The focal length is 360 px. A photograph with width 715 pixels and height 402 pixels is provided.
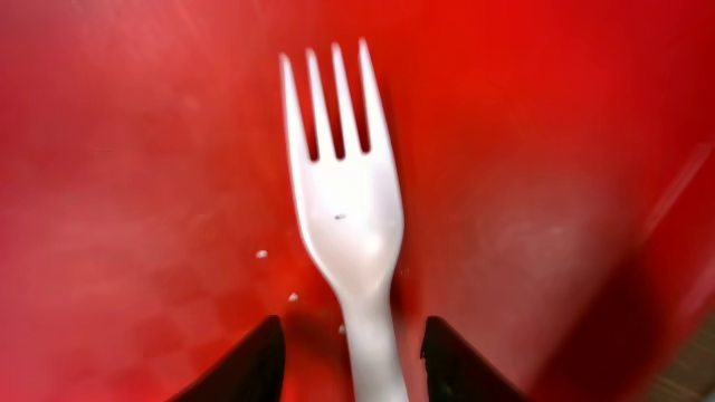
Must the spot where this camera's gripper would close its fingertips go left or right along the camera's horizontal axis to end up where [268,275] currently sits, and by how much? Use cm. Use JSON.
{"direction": "left", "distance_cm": 2.4}

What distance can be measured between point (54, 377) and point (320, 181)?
3.86 inches

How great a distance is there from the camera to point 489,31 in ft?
0.295

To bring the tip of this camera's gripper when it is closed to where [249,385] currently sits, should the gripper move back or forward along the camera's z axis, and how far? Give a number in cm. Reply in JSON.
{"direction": "back", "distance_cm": 3.0}

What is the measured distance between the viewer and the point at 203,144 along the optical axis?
0.092 meters

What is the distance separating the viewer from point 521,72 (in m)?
0.092

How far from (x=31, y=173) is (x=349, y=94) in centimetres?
8.3

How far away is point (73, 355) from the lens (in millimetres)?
103

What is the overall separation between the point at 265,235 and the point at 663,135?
0.114 metres

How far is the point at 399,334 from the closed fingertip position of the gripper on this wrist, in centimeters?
2.0

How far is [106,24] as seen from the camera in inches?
3.33

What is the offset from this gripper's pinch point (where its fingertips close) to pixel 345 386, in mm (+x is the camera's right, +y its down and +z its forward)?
(-2, 22, 15)

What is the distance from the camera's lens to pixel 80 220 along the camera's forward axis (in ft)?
0.311

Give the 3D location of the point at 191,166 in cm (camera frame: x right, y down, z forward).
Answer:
(-4.2, -0.9, 9.3)

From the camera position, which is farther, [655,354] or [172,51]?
[655,354]

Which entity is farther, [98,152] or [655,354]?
[655,354]

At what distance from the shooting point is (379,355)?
0.095m

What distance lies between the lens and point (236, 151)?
0.093m

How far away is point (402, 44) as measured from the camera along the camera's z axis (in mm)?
89

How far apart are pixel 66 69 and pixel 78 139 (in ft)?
0.054

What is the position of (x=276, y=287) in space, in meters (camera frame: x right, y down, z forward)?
(-0.022, 0.025, 0.102)

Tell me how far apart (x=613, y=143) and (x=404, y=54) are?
0.208 feet

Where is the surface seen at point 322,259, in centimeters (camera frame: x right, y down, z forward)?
(-0.8, 1.5, 9.3)

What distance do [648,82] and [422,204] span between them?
2.71 inches
